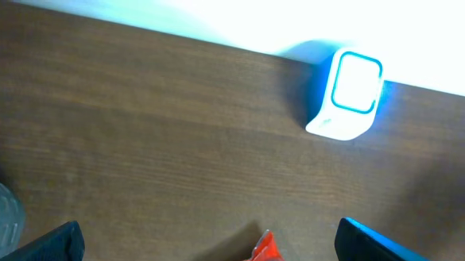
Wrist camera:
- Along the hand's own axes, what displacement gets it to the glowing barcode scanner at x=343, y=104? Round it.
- 8 inches right; 2 inches down; 12 inches forward.
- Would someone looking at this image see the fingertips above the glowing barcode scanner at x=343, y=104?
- No.
